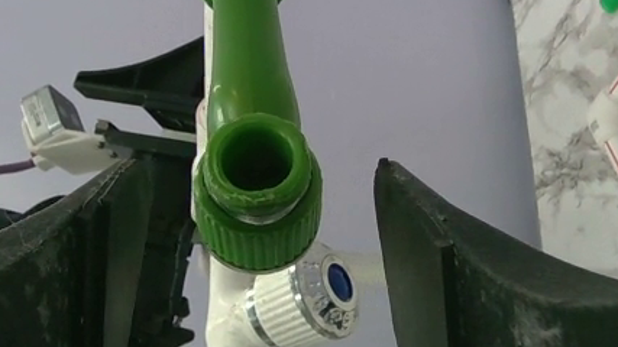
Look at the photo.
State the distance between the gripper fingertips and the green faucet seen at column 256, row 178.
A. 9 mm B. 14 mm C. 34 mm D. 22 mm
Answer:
C. 34 mm
